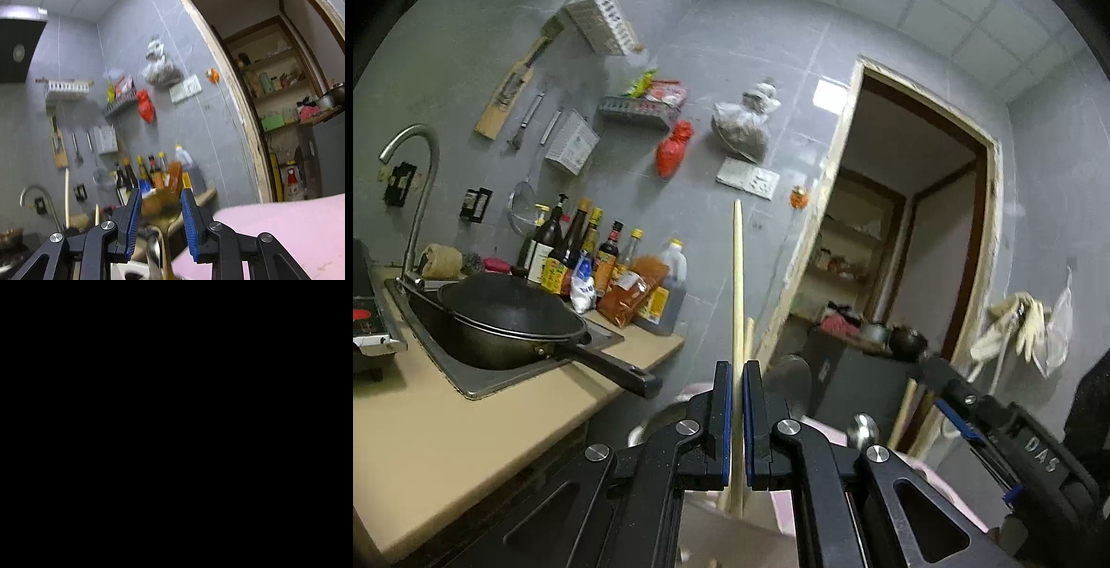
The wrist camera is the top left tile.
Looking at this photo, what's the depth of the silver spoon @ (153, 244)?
13.7 cm
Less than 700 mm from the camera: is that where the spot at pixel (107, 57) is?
nope
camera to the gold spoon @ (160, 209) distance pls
10.5 cm
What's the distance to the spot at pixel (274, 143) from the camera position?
172.3 cm
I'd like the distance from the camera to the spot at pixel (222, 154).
76.6 cm
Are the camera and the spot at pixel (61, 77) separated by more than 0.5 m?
yep
